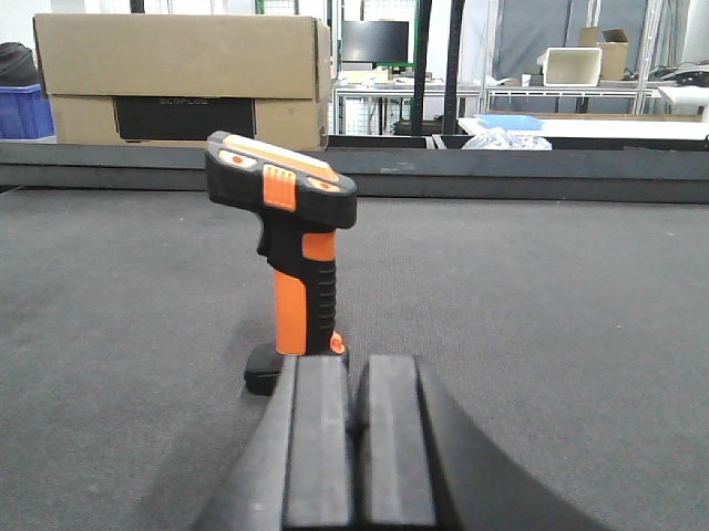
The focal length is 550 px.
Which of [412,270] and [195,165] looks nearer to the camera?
[412,270]

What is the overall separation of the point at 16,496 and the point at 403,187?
2.470ft

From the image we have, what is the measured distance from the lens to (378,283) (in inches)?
24.11

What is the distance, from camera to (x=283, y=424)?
9.5cm

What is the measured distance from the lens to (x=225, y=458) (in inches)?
13.64

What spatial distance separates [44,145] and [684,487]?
103.8 cm

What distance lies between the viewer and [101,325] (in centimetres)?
51.2

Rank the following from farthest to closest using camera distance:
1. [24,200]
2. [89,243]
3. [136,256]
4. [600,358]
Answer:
[24,200] → [89,243] → [136,256] → [600,358]

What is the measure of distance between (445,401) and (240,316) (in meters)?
0.456

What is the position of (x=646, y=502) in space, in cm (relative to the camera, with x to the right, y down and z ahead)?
(16.4, 14.5, 31.5)

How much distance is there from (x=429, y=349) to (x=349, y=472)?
399mm

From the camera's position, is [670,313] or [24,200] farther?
[24,200]

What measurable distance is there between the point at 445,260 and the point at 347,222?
1.102 ft

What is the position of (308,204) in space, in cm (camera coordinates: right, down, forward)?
(-3.2, -2.9, 36.0)

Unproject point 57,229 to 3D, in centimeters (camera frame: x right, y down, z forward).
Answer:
(-42.8, -2.6, 78.9)

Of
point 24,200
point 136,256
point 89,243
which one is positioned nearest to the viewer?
point 136,256

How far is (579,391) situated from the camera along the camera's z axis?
419 mm

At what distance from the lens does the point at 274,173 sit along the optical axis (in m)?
0.356

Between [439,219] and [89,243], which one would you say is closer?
[89,243]

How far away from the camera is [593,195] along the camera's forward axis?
0.943 meters

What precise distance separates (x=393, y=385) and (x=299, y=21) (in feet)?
3.041

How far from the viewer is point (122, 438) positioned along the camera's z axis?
1.193 feet

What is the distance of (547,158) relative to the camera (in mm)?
936
